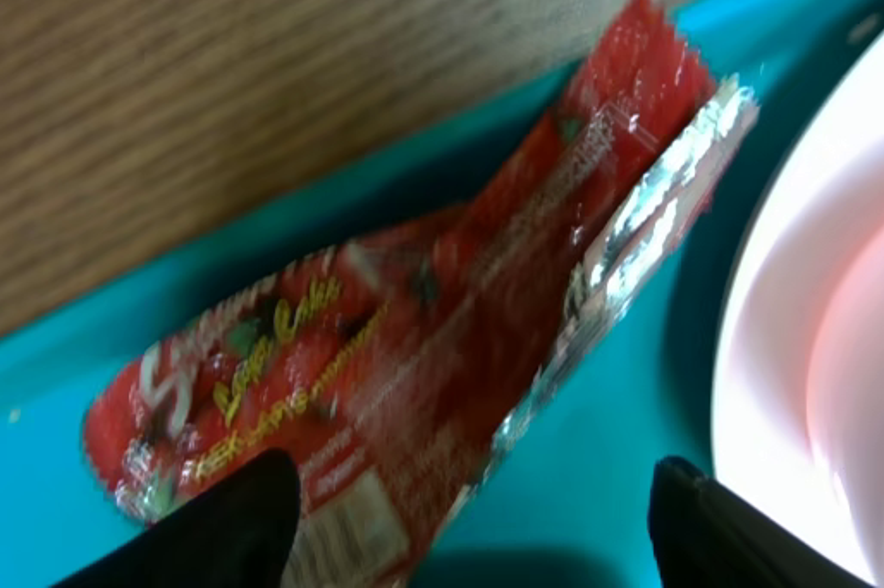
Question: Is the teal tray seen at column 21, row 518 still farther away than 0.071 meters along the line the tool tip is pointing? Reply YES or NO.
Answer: NO.

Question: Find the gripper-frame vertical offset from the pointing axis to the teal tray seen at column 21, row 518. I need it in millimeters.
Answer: Down by 46 millimeters.

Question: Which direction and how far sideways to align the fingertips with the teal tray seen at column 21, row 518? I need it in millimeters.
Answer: Left by 117 millimeters.

